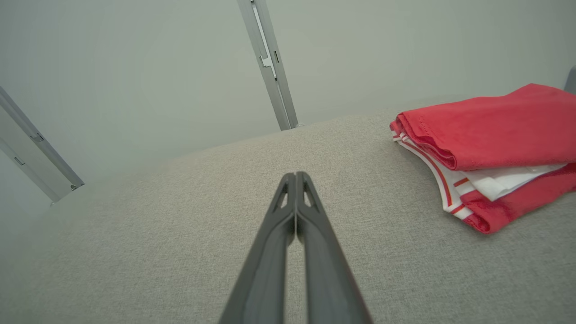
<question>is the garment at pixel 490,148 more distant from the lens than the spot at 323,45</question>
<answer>No.</answer>
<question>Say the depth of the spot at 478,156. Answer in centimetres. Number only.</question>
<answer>19.0</answer>
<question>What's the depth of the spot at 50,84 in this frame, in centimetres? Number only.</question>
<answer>75.1</answer>
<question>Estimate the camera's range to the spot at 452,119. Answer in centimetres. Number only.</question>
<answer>24.2</answer>
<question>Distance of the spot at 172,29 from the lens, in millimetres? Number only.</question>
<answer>663</answer>
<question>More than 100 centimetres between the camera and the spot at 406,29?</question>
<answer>No.</answer>
